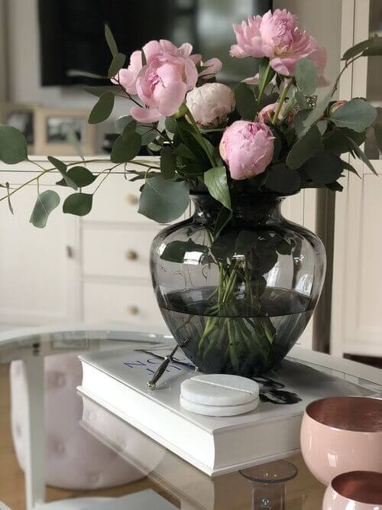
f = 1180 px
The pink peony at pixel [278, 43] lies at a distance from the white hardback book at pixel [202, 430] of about 0.5 m.
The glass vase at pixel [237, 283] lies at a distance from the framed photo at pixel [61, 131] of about 3.0 m.
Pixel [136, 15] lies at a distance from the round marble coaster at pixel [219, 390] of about 3.0 m.
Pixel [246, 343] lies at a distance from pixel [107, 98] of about 0.4 m.
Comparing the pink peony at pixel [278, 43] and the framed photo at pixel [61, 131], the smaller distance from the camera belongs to the pink peony.
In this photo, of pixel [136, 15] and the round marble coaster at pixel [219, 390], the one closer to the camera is the round marble coaster at pixel [219, 390].
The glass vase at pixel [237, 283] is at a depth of 1.6 m.
